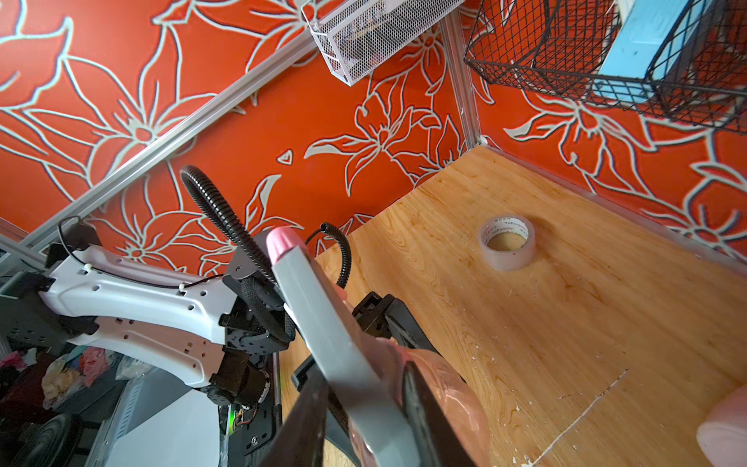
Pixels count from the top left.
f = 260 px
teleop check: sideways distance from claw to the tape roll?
Right: 25.7 cm.
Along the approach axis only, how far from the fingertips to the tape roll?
Approx. 32.9 cm.
